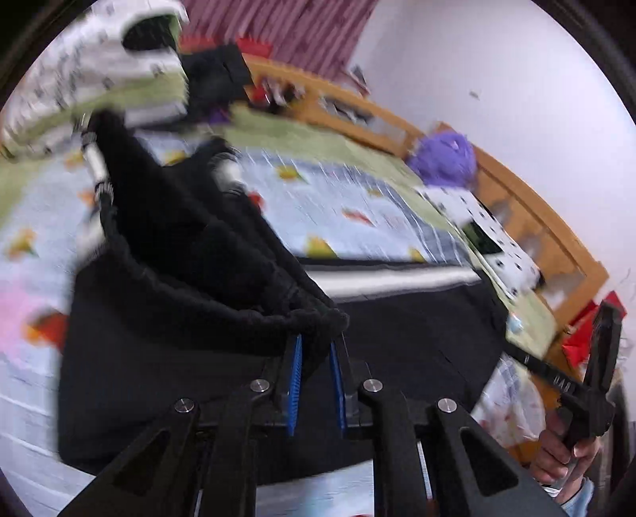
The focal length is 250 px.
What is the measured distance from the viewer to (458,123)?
109.2 cm

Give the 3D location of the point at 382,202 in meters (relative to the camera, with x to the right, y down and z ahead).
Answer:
(0.181, -0.196, 0.604)

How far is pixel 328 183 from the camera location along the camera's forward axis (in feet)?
1.809

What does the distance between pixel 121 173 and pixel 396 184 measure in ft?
3.228

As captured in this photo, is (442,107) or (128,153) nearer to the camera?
(128,153)

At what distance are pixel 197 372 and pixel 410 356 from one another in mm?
250

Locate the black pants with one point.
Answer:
(223, 286)

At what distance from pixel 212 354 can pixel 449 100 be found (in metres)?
1.815

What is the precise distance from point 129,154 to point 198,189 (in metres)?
0.057

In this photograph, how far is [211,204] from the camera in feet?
0.424

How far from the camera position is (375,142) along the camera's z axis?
3.779 ft

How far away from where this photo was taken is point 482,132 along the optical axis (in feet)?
3.220

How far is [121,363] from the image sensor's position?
0.150 m

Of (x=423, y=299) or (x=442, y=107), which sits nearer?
(x=423, y=299)

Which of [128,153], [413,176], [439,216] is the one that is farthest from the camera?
[413,176]

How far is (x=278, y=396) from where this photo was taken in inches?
2.70

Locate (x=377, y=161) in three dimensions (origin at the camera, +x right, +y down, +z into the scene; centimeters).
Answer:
(30.3, -54.5, 103.9)

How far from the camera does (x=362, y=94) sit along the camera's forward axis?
5.583 feet
